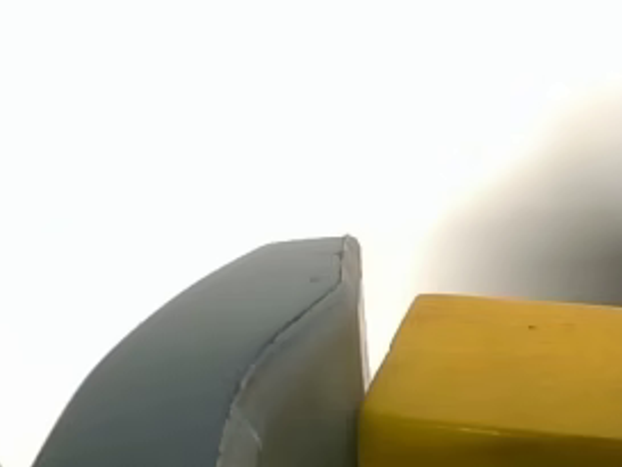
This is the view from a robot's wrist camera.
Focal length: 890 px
1. does the camera sit more than 56cm from the point at x=35, y=83
nope
2. How far is the point at x=611, y=26 from me, looking through this camera?
25.1cm
3. What is the depth value of the point at x=358, y=199?
28.1cm
4. In this picture, how far from the camera is the point at x=48, y=324?
31.8cm
5. Where along the depth axis is the point at x=520, y=292, counting from the camera?
27.8cm
6. Looking at this photo, what's the depth of the point at x=338, y=212?
28.4cm
7. camera to the point at x=582, y=192 distance pls
26.5cm
